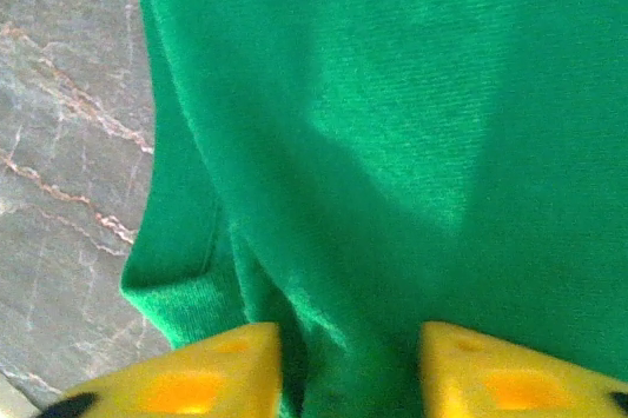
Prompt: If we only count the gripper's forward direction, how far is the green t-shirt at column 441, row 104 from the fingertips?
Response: 0.008 meters.

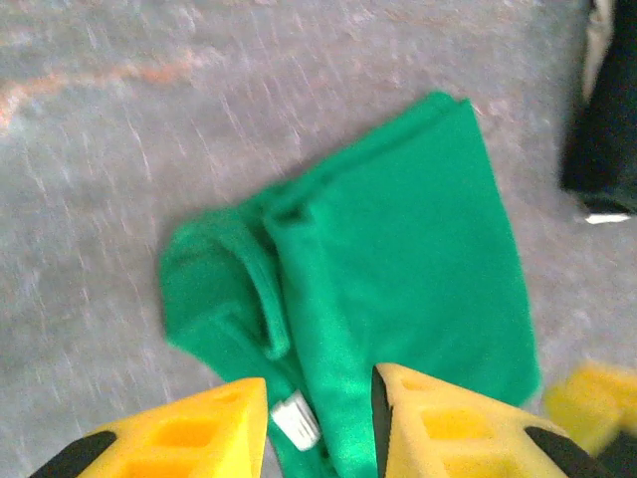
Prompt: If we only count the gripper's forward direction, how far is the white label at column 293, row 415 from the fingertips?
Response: 0.083 meters.

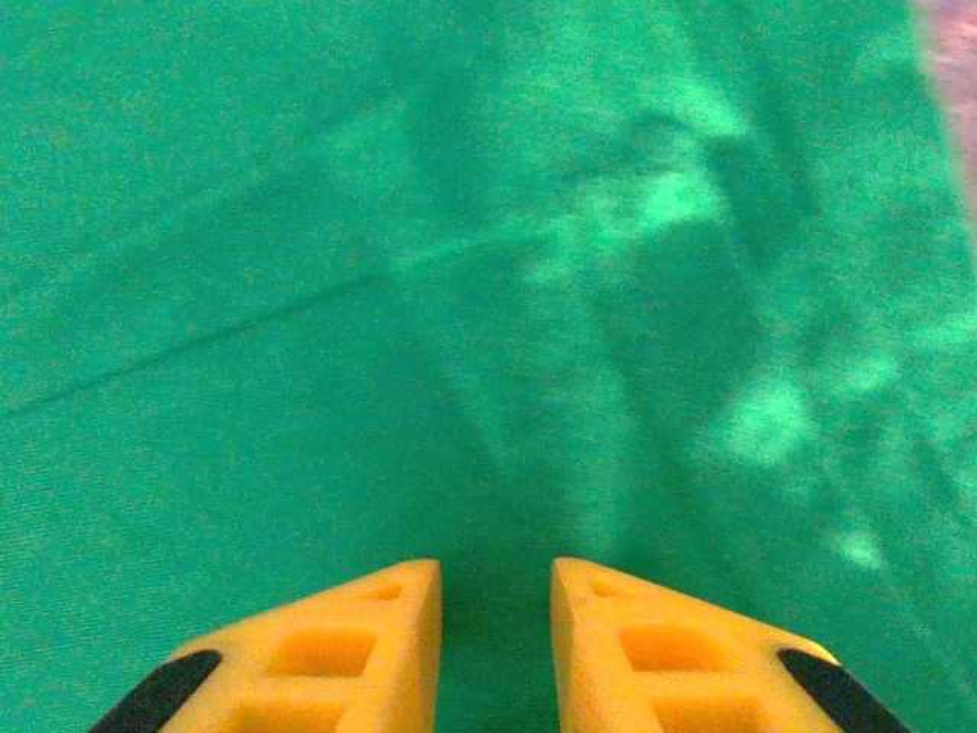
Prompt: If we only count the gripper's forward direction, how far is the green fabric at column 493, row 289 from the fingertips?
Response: 0.018 meters.

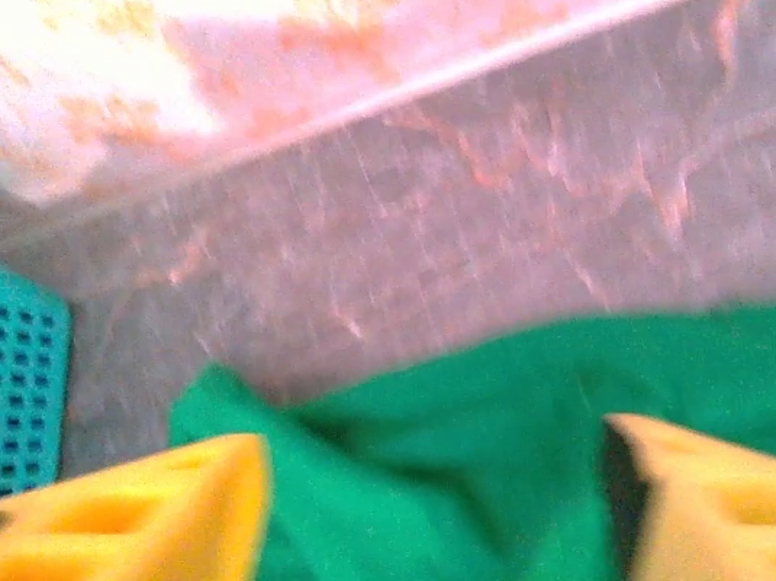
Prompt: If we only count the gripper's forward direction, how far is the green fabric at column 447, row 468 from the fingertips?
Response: 0.082 meters.

